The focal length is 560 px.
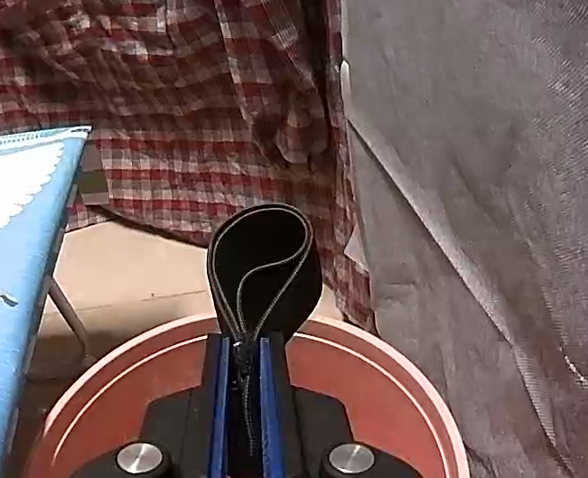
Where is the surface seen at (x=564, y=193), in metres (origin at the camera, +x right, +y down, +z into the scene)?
(0.087, -0.014, 0.163)

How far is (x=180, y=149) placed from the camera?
0.75 meters

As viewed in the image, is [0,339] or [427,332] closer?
[0,339]

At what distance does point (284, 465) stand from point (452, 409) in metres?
0.25

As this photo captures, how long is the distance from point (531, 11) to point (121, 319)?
27.97 inches

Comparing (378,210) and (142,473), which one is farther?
(378,210)

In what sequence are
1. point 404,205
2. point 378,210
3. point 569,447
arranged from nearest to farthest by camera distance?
point 569,447 < point 404,205 < point 378,210

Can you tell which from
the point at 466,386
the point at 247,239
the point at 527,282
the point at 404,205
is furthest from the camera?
the point at 404,205

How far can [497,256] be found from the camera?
0.23 m

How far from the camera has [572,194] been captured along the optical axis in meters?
0.16

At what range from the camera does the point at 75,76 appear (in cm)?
74.8

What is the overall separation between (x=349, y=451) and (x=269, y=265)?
2.68 inches

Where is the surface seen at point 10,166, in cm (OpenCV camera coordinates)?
(-25.6, -6.5, 45.4)

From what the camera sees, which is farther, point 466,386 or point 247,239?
point 466,386

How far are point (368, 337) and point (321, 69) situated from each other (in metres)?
0.27

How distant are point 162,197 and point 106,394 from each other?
513mm

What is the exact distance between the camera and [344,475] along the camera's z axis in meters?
0.07

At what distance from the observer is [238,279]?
0.464 feet

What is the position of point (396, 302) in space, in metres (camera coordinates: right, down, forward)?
(0.074, 0.046, 0.396)

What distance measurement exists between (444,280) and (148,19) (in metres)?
0.47

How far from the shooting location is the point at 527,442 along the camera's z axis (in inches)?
8.38

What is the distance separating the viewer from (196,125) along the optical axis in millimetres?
716

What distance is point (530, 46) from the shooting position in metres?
0.16
